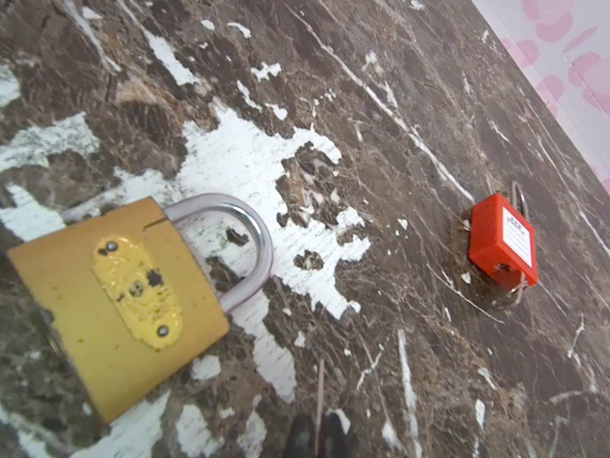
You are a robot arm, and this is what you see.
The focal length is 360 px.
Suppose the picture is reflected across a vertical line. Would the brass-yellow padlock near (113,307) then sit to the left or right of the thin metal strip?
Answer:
Right
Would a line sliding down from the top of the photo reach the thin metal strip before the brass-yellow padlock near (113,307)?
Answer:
No
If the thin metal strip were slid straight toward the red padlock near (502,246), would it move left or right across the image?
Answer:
Right
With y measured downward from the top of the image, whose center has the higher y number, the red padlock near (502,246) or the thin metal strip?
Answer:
The thin metal strip
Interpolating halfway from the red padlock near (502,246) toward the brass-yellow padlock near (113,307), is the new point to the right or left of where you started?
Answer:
Left
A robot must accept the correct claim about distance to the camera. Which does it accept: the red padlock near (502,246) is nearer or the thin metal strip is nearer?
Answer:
The thin metal strip is nearer
